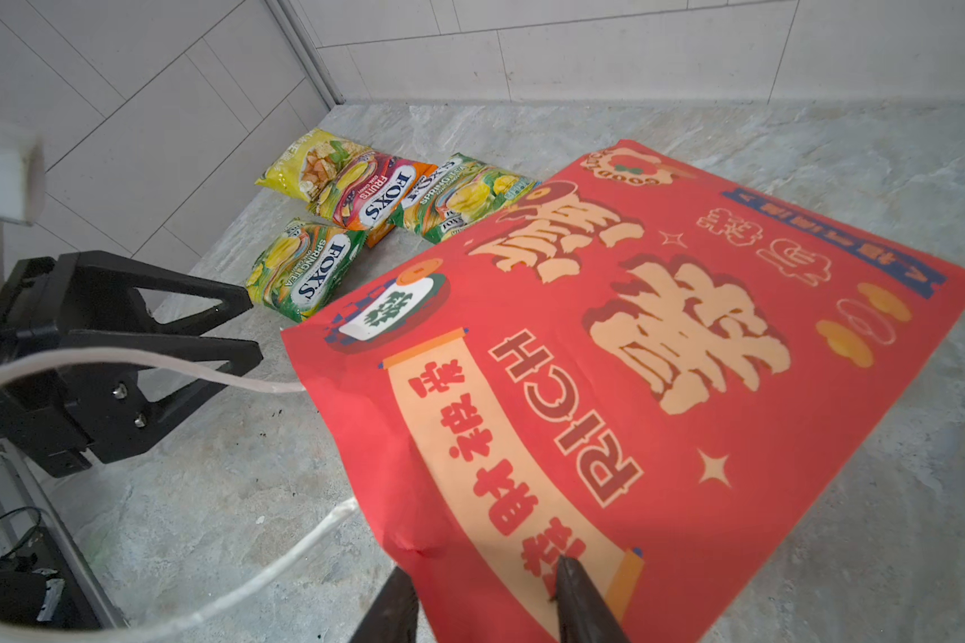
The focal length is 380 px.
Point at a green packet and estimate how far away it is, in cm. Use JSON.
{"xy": [300, 269], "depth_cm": 47.2}
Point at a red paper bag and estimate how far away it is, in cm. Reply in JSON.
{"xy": [608, 384], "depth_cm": 12.9}
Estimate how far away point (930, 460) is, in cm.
23.2
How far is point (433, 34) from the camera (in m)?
0.563
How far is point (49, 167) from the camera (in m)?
0.517
